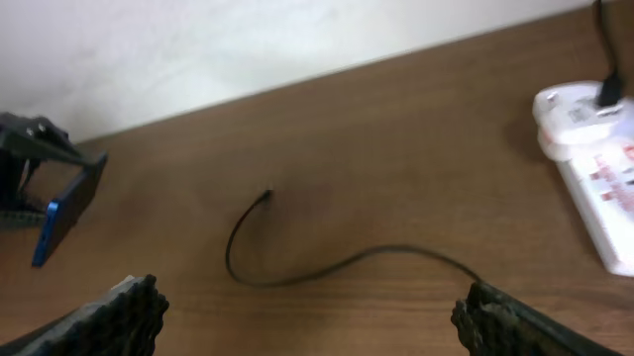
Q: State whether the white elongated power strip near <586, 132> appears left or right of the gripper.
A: Right
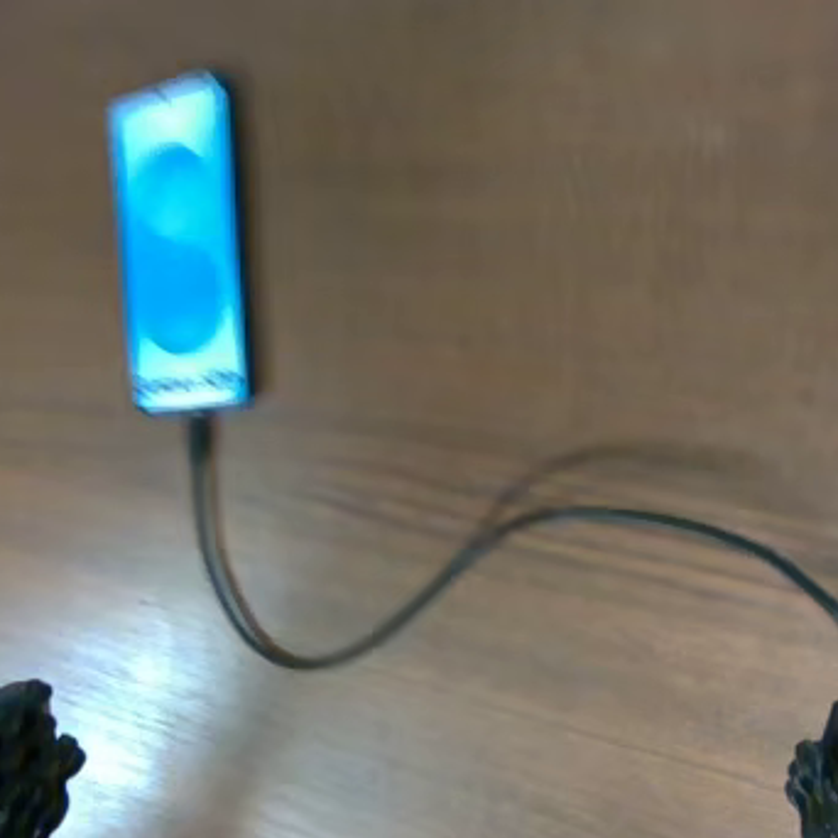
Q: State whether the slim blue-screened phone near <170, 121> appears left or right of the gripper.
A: Left
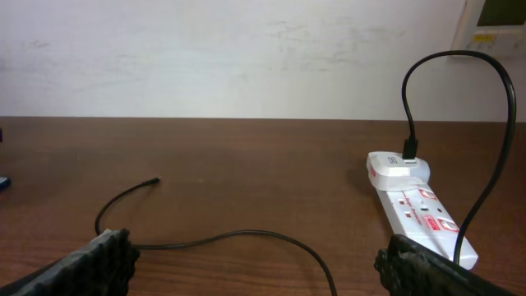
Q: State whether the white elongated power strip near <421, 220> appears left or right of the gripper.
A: Right
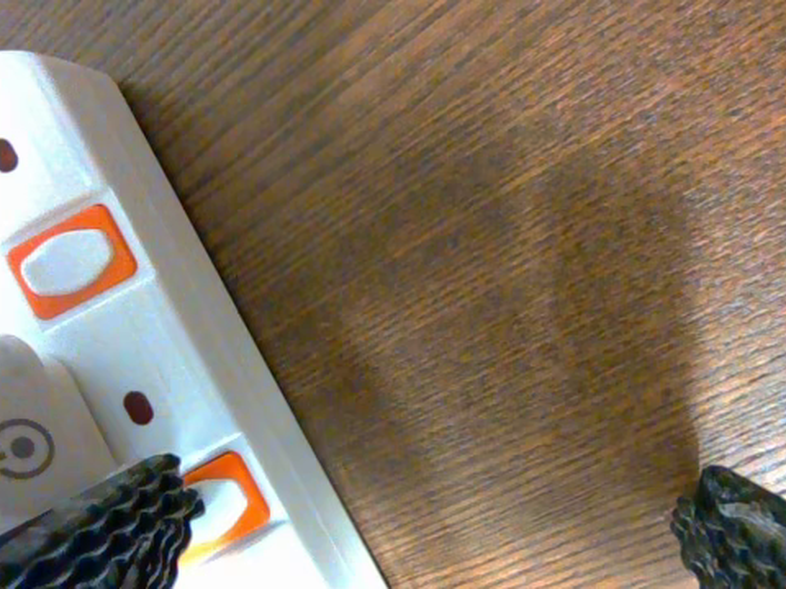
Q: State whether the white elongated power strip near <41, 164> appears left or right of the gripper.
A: Left
